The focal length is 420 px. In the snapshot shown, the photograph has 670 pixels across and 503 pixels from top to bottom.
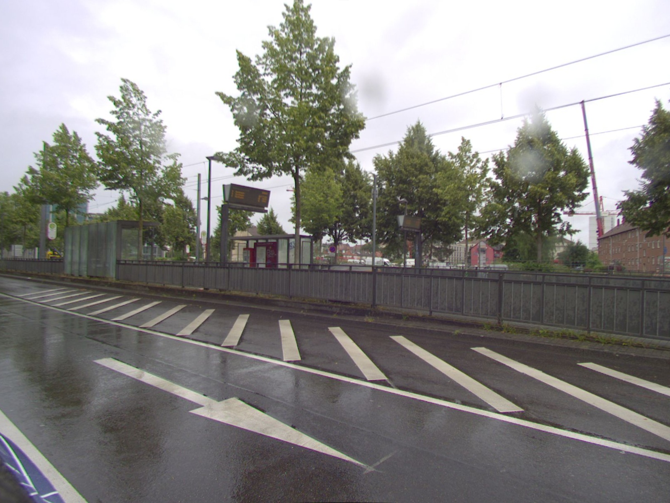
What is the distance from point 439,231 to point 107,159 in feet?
81.7

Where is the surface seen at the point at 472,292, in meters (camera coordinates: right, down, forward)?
(2.60, 0.75, 7.85)

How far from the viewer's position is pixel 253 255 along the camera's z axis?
106ft

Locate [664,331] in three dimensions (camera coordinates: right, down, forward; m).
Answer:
(4.75, 1.12, 5.89)

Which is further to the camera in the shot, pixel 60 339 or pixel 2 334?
pixel 2 334

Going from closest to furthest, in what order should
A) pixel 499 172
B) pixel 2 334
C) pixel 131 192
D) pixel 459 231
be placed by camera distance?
pixel 2 334 < pixel 131 192 < pixel 499 172 < pixel 459 231

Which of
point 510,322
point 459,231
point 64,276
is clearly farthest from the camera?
point 459,231

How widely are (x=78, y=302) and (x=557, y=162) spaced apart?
28188 mm

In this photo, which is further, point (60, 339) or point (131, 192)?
point (131, 192)

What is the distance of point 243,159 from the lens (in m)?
12.7

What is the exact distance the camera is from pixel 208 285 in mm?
13875

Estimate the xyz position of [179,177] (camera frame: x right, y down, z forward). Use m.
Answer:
(-6.84, -3.15, 18.56)

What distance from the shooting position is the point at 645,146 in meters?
25.2

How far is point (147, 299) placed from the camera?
15236 mm

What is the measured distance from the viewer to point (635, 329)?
20.1 feet

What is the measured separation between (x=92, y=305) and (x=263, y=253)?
1809 centimetres

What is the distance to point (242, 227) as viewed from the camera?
107 feet

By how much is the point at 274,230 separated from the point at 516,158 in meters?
28.1

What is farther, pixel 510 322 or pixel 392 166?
pixel 392 166

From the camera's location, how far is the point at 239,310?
11518mm

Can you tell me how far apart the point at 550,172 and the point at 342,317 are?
23.2 metres

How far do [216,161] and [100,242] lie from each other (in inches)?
384

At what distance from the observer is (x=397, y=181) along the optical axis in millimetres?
33746
